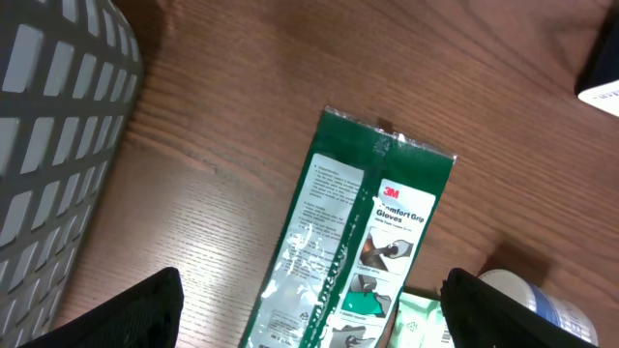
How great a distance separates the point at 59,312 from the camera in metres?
0.292

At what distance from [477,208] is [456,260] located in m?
0.060

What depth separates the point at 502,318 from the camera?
2.64 inches

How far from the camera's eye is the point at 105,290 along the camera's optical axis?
0.963ft

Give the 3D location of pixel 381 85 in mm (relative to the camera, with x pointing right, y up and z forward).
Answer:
(66, 84, 299)

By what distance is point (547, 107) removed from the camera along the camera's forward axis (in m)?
0.325

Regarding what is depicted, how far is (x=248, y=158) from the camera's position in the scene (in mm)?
292

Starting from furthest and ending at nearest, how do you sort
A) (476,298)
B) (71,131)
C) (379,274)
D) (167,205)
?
(379,274) > (167,205) > (71,131) > (476,298)

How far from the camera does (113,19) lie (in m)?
0.180

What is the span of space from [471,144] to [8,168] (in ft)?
1.136

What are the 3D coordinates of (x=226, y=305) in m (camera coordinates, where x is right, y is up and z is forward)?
(-0.085, -0.131, 0.311)

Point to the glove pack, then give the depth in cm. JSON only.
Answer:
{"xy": [358, 241], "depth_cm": 30.2}

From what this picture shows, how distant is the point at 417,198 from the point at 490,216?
95mm

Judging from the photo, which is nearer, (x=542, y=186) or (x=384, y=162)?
(x=384, y=162)

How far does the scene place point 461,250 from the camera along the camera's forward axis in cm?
33.6

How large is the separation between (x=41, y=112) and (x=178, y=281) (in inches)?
4.10

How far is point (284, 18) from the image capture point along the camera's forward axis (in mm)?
279

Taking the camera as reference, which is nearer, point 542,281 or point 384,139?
point 384,139
